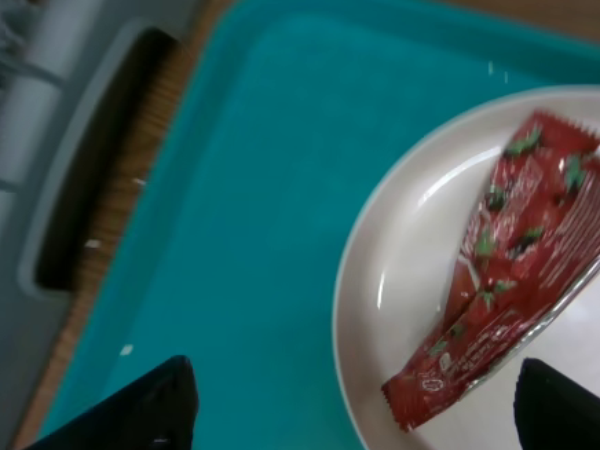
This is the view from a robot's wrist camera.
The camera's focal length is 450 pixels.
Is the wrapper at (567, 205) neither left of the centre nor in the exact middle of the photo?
Yes.
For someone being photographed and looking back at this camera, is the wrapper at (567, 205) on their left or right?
Left.
